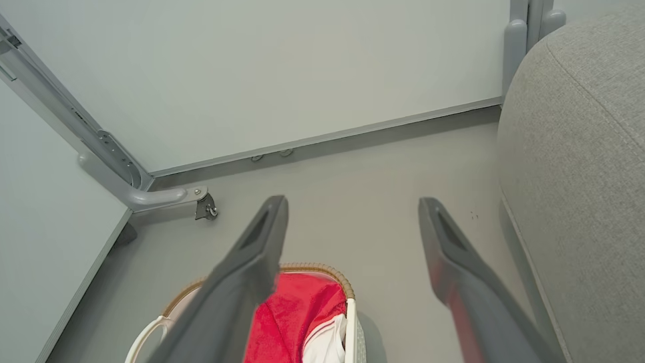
Please tell me the depth of the basket @ [351, 353] as seen from the camera. Measure in centimetres. Answer in JSON. Answer: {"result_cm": 34.1}
what is distance of the clothing @ [288, 346] to the camera
Measure in centimetres. Answer in JSON. Answer: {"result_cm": 43.3}
So how far is the clothing @ [288, 346] from the basket @ [351, 353] in centimetres? Answer in JSON. Answer: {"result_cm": 12.4}
Tell me how far it is between point [33, 272] and point [75, 208]. Measure in centimetres. Answer in JSON. Answer: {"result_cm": 14.6}
